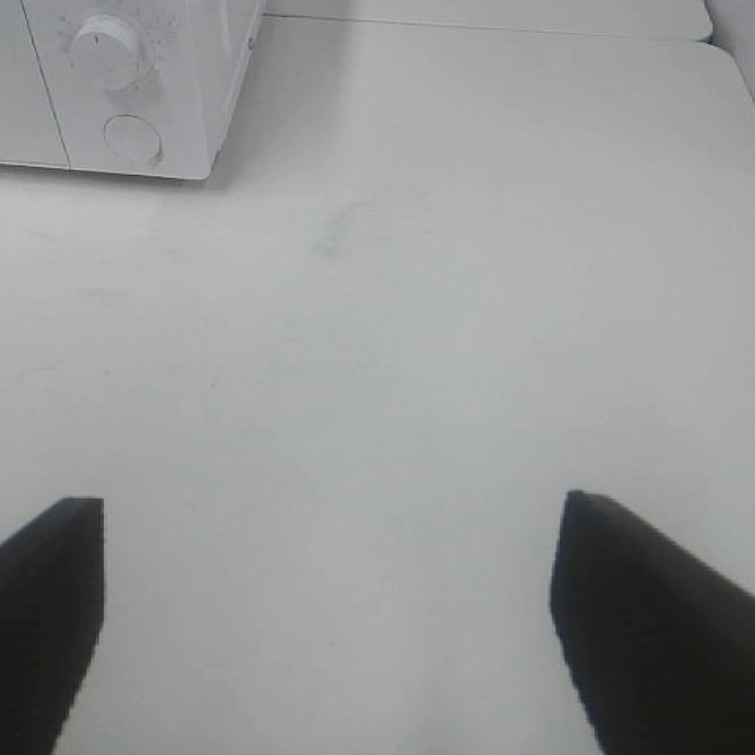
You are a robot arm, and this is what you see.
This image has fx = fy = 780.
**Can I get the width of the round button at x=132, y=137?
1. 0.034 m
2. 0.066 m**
1

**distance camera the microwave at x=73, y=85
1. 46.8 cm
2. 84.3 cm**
1

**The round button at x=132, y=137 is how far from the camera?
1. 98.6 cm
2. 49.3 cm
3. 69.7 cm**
2

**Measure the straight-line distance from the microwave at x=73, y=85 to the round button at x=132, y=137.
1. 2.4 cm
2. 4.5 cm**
2

